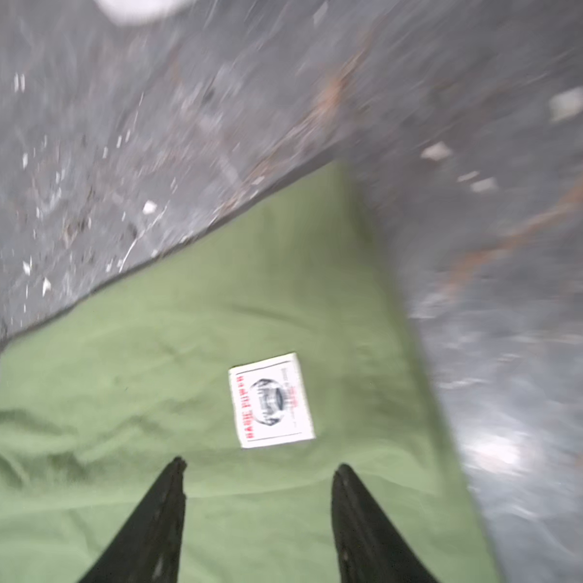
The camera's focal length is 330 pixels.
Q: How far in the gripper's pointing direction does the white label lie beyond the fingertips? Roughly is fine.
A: Roughly 77 mm.
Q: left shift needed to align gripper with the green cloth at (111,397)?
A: Yes.
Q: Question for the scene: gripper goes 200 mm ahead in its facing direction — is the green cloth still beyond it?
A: No.
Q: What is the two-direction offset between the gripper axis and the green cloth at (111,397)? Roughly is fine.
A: Left by 100 mm, down by 74 mm.
